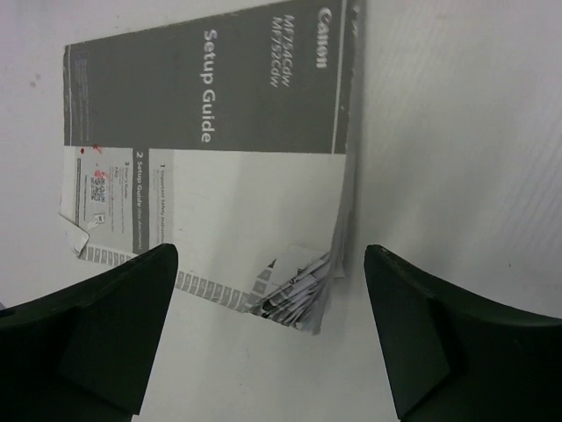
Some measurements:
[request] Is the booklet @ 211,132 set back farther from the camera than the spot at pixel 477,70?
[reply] yes
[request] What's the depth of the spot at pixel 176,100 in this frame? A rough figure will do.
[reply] 242 mm
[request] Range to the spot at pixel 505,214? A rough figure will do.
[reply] 164 mm
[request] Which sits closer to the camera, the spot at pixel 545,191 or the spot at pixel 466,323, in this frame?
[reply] the spot at pixel 466,323
